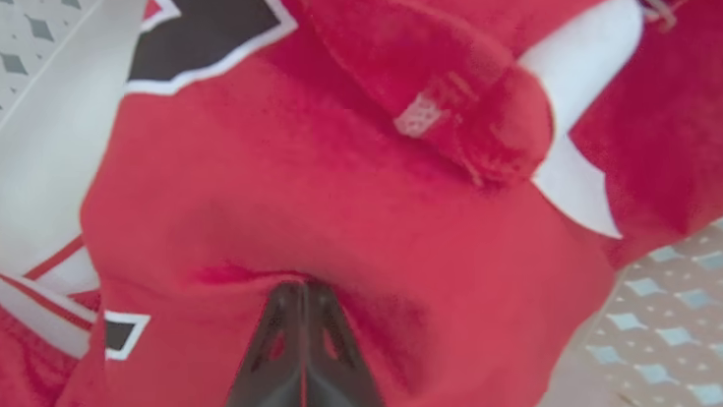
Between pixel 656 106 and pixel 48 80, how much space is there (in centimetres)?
16.9

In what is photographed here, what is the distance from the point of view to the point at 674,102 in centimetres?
12.7

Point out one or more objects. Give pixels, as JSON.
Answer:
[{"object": "clothing", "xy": [323, 185]}]

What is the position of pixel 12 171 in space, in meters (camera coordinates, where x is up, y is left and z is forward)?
(0.010, 0.106, 0.134)

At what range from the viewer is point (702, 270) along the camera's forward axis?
132 millimetres

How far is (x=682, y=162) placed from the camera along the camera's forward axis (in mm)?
130

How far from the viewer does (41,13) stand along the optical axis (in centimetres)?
12.0

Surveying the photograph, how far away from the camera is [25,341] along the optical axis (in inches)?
5.33

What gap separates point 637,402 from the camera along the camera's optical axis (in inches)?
4.97

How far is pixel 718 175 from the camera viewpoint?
0.13m

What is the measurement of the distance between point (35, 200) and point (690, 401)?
7.32 inches

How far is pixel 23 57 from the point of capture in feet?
0.41

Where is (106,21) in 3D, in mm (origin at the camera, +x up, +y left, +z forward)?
(54, 75, 136)
